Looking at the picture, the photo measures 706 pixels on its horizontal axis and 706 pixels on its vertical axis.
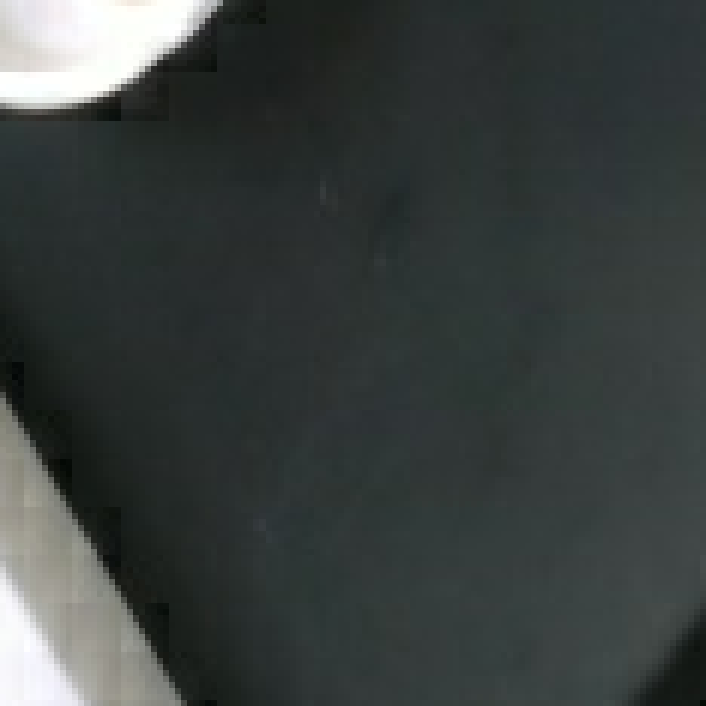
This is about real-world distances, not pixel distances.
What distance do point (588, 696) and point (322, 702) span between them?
6.5 centimetres

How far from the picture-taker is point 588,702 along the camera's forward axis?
0.229 m

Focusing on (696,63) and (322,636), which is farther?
(322,636)

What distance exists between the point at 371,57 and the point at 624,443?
0.077 m

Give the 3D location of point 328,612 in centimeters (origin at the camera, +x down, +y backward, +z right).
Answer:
(3.5, -22.7, -0.6)

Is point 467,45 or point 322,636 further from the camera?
point 322,636

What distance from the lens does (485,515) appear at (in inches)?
8.75

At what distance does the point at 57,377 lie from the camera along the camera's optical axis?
220 millimetres

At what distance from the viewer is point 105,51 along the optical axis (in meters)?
0.181

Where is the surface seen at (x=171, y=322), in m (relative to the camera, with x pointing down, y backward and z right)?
(-0.004, -0.218, -0.040)

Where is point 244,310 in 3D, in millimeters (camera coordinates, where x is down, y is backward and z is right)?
(-5, -217, -24)

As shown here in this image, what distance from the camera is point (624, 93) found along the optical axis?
0.678 feet

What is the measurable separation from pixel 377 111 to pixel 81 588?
0.089 m

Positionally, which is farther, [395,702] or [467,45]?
[395,702]

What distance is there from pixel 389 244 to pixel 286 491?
0.041 m

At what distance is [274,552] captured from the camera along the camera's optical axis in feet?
0.738

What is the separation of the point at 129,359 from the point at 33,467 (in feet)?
0.084

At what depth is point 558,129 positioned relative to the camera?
0.208m

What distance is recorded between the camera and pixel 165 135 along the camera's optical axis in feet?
0.693

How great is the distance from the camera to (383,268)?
21.4cm

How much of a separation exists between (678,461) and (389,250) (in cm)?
7.4
